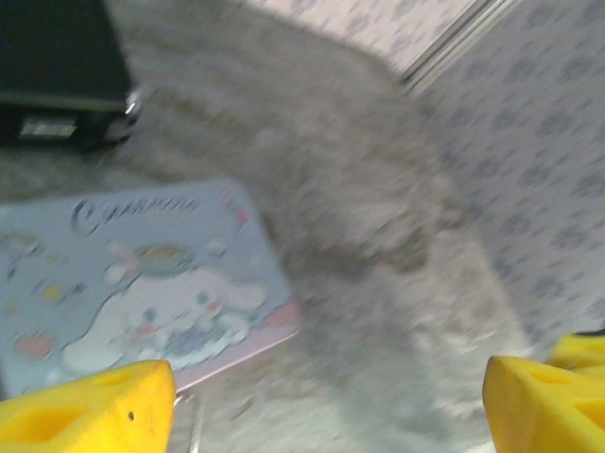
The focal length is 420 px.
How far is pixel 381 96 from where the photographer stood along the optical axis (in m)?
0.702

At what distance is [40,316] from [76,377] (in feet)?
0.117

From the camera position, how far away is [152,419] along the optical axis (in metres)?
0.084

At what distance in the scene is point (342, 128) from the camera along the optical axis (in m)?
0.585

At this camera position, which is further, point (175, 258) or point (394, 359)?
point (394, 359)

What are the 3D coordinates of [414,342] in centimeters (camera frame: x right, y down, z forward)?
(12.7, 13.1, 46.7)

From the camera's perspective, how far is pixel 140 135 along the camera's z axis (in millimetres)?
391

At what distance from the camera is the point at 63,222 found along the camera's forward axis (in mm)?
242

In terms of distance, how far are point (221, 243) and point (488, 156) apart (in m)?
0.610

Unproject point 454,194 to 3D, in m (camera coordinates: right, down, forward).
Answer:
(0.255, -0.053, 0.685)

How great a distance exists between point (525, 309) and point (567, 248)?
0.401 feet

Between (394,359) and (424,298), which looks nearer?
(394,359)

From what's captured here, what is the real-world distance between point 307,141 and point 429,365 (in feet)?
0.999

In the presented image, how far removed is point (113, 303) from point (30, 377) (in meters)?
0.051

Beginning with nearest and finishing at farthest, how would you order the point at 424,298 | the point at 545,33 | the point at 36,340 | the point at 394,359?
the point at 36,340
the point at 394,359
the point at 424,298
the point at 545,33

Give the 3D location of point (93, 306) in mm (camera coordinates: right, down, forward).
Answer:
(-113, 43, 231)

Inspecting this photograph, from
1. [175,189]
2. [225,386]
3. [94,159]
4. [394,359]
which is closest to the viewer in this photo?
[175,189]

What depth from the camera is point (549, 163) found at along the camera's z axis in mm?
656

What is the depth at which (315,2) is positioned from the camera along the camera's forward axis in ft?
2.086

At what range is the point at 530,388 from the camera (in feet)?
0.234

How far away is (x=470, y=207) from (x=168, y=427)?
29.88 inches

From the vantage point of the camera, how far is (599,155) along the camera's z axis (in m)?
0.600

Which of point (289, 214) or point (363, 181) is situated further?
point (363, 181)
